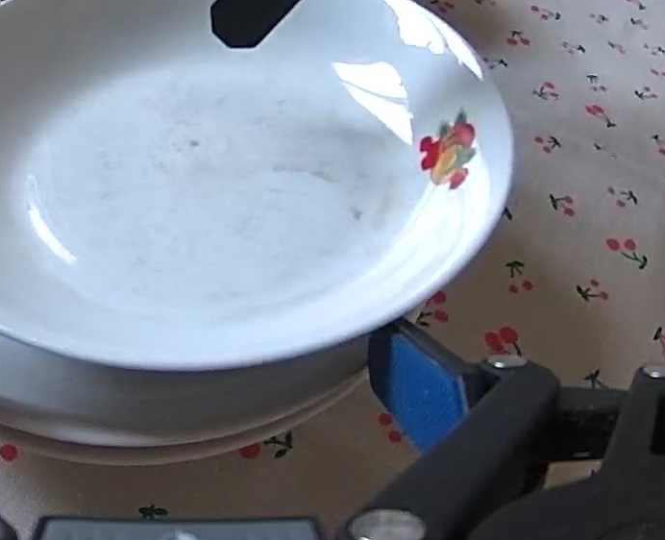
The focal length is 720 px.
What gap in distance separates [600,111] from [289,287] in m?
0.220

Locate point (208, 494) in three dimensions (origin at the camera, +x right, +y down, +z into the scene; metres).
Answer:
(-0.030, 0.059, 0.179)

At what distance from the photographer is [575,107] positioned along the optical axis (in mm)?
321

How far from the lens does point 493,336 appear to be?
0.753ft

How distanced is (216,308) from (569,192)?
17.3 centimetres

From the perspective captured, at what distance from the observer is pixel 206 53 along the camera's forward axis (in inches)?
8.70

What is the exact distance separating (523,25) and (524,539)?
0.352m

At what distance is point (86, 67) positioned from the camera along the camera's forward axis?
207mm

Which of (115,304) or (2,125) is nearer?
(115,304)

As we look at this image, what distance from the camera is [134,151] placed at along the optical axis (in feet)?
0.642

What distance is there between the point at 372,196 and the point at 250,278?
4.1 centimetres

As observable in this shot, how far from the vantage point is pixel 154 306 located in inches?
6.44

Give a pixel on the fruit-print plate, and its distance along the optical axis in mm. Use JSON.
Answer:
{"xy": [186, 180], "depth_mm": 192}

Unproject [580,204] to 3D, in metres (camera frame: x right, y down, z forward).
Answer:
(0.102, -0.023, 0.278)

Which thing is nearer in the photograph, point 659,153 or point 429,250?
point 429,250

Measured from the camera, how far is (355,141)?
0.204 metres

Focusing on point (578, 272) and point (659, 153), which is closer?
point (578, 272)

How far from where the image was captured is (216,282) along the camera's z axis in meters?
0.171
